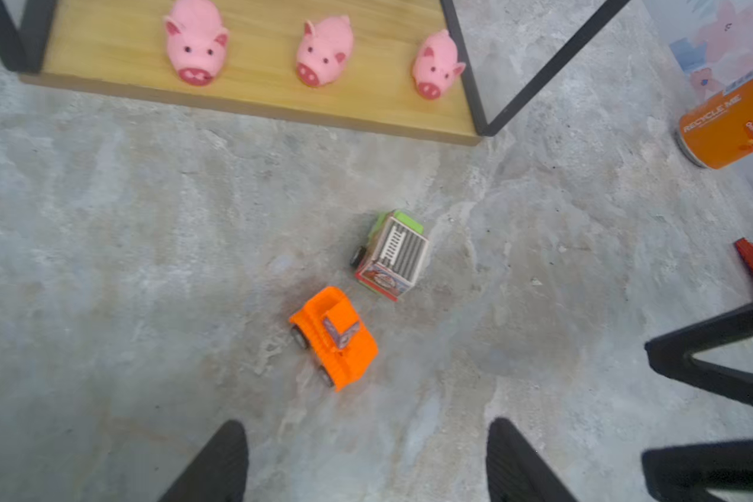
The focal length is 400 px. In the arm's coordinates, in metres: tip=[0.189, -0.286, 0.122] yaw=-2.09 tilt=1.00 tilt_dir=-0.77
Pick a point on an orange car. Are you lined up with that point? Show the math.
Orange car: pixel (335, 336)
Going straight down, the gripper lands at: (275, 440)
Gap right in the image ≈ 0.018 m
Gap up in the image ≈ 0.040 m
Image right, in the arm's axes = (cos(yaw), sin(yaw)) = (cos(-2.09), sin(-2.09)) = (-0.496, -0.868)
Image up, in the arm's axes = (-sin(yaw), cos(yaw)) = (0.868, -0.496)
Move = gap right × image right + gap up × image up = 0.018 × (-0.496, -0.868) + 0.040 × (0.868, -0.496) = (0.026, -0.035) m
Target = tip + move = (0.189, -0.286) + (0.026, -0.035) = (0.215, -0.321) m
Distance to move = √(0.026² + (-0.035)²) = 0.044 m
Lined up (within 0.02 m)? 0.044 ≥ 0.02, so no
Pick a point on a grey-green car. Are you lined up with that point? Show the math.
Grey-green car: pixel (392, 254)
Going straight down, the gripper lands at: (275, 440)
Gap right in the image ≈ 0.045 m
Gap up in the image ≈ 0.079 m
Image right, in the arm's axes = (cos(yaw), sin(yaw)) = (cos(-2.09), sin(-2.09)) = (-0.496, -0.868)
Image up, in the arm's axes = (-sin(yaw), cos(yaw)) = (0.868, -0.496)
Move = gap right × image right + gap up × image up = 0.045 × (-0.496, -0.868) + 0.079 × (0.868, -0.496) = (0.046, -0.078) m
Target = tip + move = (0.189, -0.286) + (0.046, -0.078) = (0.235, -0.364) m
Distance to move = √(0.046² + (-0.078)²) = 0.091 m
Lined up (within 0.02 m)? 0.091 ≥ 0.02, so no
